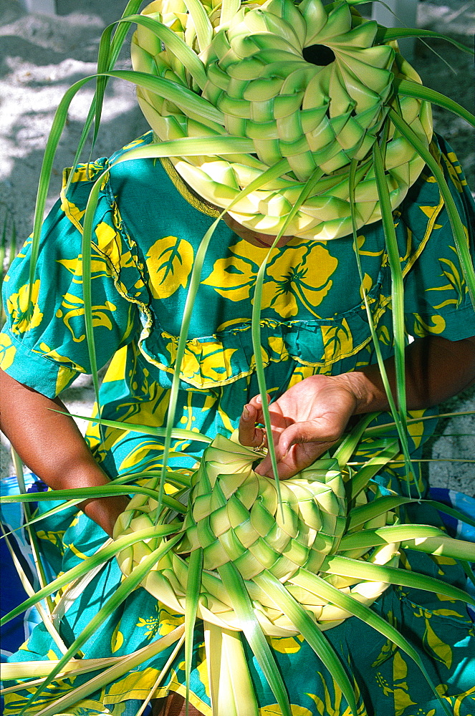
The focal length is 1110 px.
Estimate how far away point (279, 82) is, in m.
1.150
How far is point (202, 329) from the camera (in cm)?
150.7
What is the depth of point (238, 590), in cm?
131.1
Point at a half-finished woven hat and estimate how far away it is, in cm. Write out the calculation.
Pixel: (260, 538)
Opposite edges: (116, 536), (397, 543)
Apparent span = √((397 − 116)² + (543 − 536)²) = 281 px
Real span ≈ 34.0 cm
Depth = focal length × real span ÷ apparent span = 1110 × 34.0 ÷ 281 = 134.3 cm
